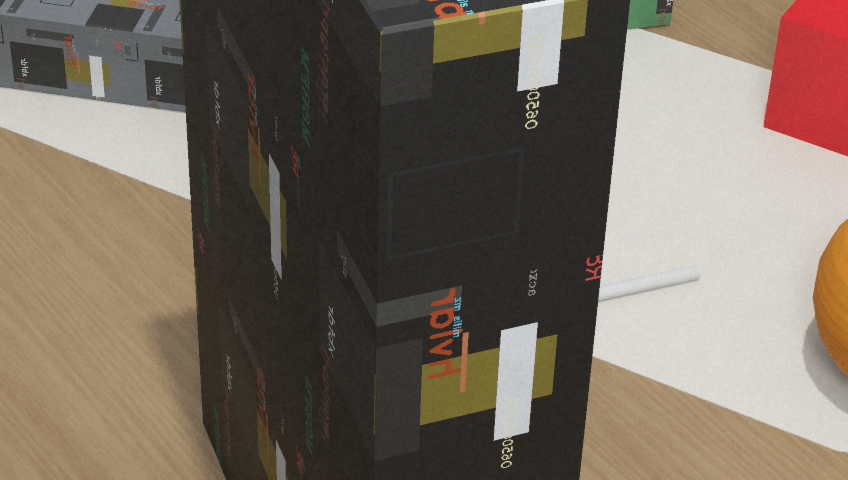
> For pixel (469, 250) and pixel (718, 322), whose distance to the camera is larger? Tell me briefly.
Between pixel (718, 322) and pixel (469, 250), the one that lies farther from the camera is pixel (718, 322).
> need distance pixel (258, 189) to pixel (51, 33)
Tell me briefly.
The distance from pixel (258, 189) to pixel (51, 33) is 13.2 inches.
> Checking: how far is pixel (785, 61) from my camera right now? Tell me briefly.
Pixel (785, 61) is at a depth of 34.3 inches.
> I'd like the distance from the camera to pixel (51, 33). Tell me briefly.
From where the picture was taken, pixel (51, 33) is about 34.6 inches away.
